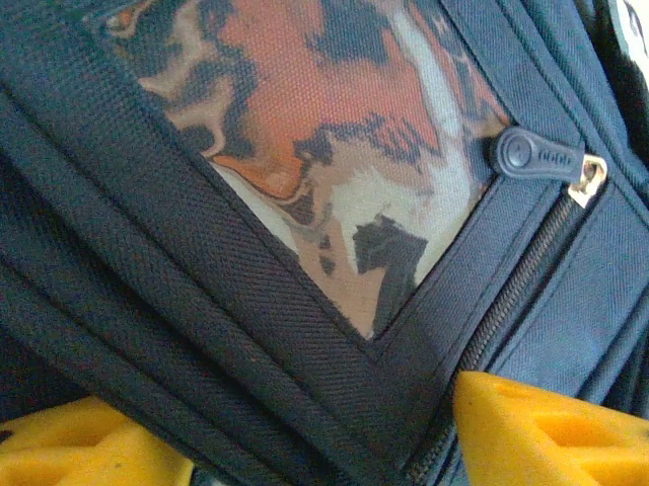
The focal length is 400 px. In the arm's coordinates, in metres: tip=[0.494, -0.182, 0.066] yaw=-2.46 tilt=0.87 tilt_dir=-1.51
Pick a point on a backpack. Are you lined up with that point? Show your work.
Backpack: at (285, 213)
Where the gripper would land if it went straight down: (328, 391)
Error right in the image ~ -0.015 m
Error up in the image ~ 0.040 m
Image right, in the arm's axes = (cos(yaw), sin(yaw)) = (cos(-2.46), sin(-2.46)) = (-0.777, -0.630)
Image up, in the arm's axes = (-sin(yaw), cos(yaw)) = (0.630, -0.777)
Move = error right * image right + error up * image up = -0.015 * (-0.777, -0.630) + 0.040 * (0.630, -0.777) = (0.037, -0.022) m
New position = tip + move = (0.494, -0.182) + (0.037, -0.022) = (0.531, -0.204) m
Distance to move = sqrt(0.037**2 + (-0.022)**2) = 0.043 m
Lined up (within 0.02 m)? 0.043 >= 0.02, so no
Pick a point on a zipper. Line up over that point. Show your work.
Zipper: at (521, 154)
Where the gripper would land if it went straight down: (328, 391)
Error right in the image ~ 0.055 m
Error up in the image ~ 0.066 m
Image right, in the arm's axes = (cos(yaw), sin(yaw)) = (cos(-2.46), sin(-2.46)) = (-0.777, -0.630)
Image up, in the arm's axes = (-sin(yaw), cos(yaw)) = (0.630, -0.777)
Move = error right * image right + error up * image up = 0.055 * (-0.777, -0.630) + 0.066 * (0.630, -0.777) = (-0.001, -0.086) m
New position = tip + move = (0.494, -0.182) + (-0.001, -0.086) = (0.493, -0.268) m
Distance to move = sqrt((-0.001)**2 + (-0.086)**2) = 0.086 m
Lined up before the move (within 0.02 m)? 0.086 >= 0.02, so no
